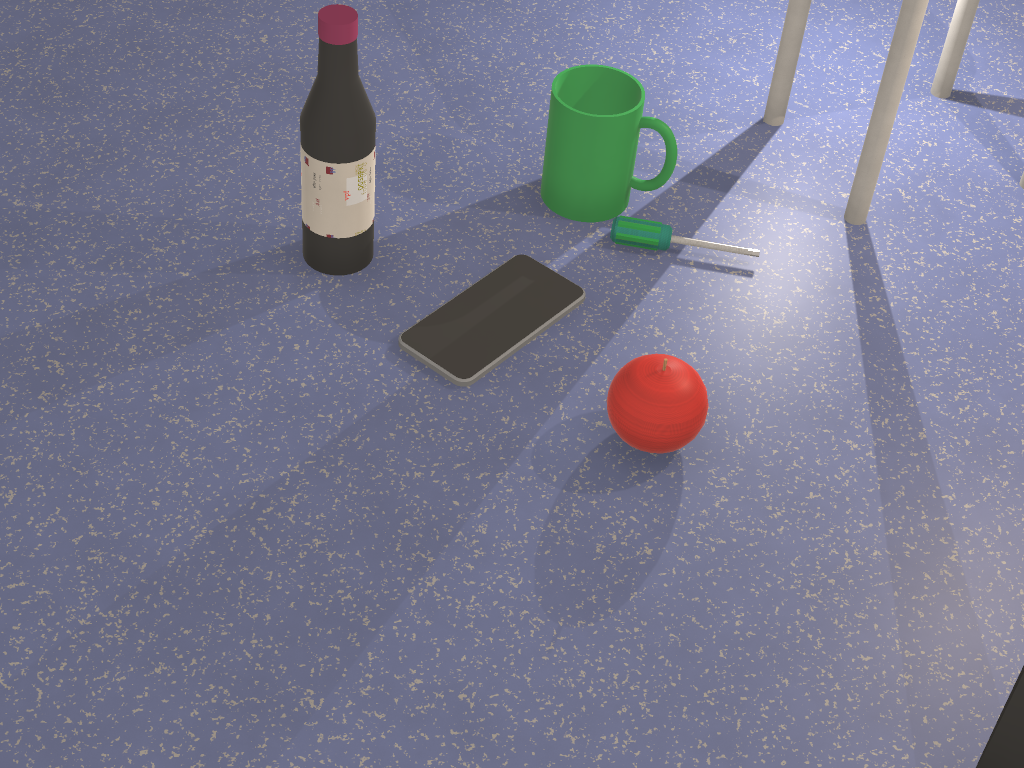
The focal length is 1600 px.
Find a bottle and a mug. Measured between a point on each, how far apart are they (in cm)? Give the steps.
Bottle: pixel (338, 153), depth ≈ 125.8 cm
Mug: pixel (597, 143), depth ≈ 136.3 cm
Offset across the image ≈ 21.1 cm
Depth offset = 136.3 − 125.8 = 10.5 cm
Distance = √(offset across the image² + depth offset²) = √(21.1² + 10.5²) = 23.6 cm
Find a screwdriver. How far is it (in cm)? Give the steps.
Position in the image: (662, 237)
Opposite edges: (611, 228), (759, 253)
Apparent span = √((759 − 611)² + (253 − 228)²) = 150 px
Actual span ≈ 13.0 cm
Depth = focal length × actual span ÷ apparent span = 1600 × 13.0 ÷ 150 = 138.7 cm
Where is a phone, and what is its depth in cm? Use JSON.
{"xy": [491, 320], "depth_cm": 130.5}
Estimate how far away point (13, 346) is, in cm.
125.3
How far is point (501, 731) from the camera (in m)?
1.03
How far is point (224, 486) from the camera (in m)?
1.16
